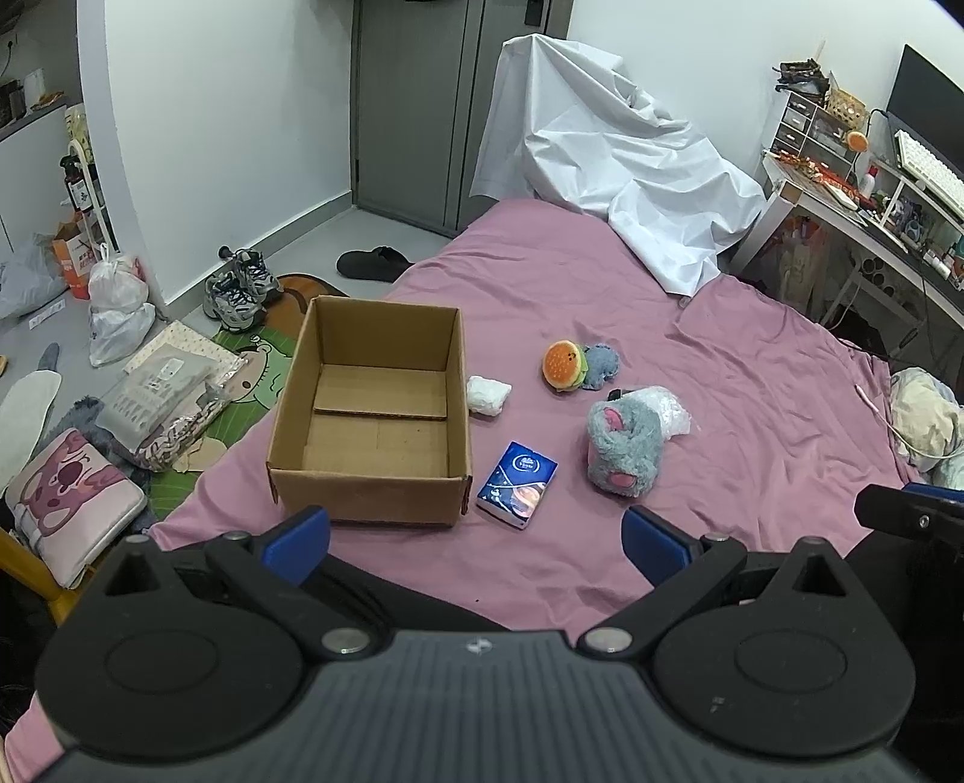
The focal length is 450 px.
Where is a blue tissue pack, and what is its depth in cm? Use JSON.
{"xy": [517, 483], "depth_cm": 39.7}
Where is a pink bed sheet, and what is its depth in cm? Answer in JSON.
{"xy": [754, 392], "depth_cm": 51.7}
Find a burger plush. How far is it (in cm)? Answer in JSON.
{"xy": [565, 363], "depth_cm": 48.3}
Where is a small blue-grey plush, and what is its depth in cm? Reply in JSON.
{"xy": [603, 365], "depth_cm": 50.2}
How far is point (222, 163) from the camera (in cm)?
102.3
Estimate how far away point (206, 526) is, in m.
0.33
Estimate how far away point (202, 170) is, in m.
0.97
